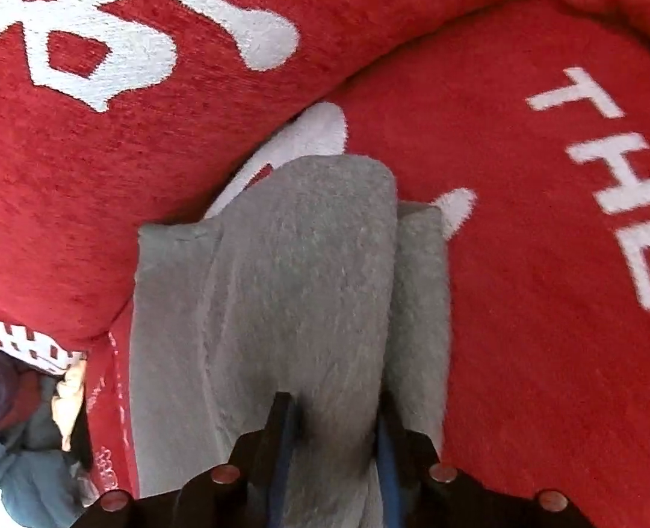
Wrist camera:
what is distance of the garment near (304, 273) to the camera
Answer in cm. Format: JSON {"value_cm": 13.4}
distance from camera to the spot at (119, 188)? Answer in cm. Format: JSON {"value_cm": 21.8}
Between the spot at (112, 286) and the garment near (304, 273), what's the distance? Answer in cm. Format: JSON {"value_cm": 34.4}
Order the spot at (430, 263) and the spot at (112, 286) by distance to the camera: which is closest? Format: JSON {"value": "spot at (430, 263)"}
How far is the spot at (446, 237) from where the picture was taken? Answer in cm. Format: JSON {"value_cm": 14.4}
